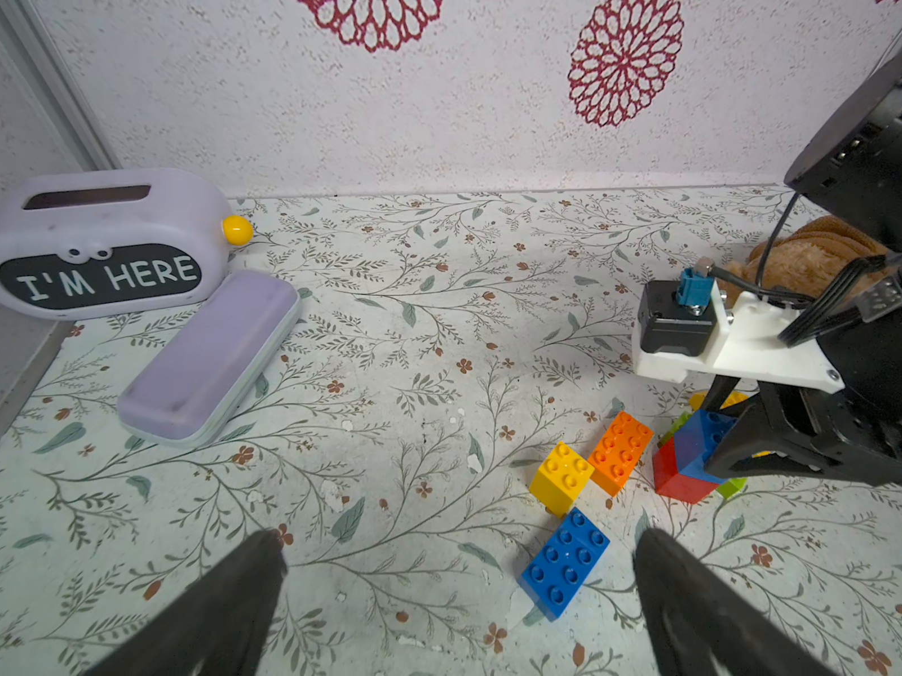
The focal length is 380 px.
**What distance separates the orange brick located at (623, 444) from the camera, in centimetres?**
Roughly 31.2 cm

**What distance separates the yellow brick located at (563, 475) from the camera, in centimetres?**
Roughly 27.4 cm

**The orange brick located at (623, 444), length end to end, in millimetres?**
Roughly 63 mm

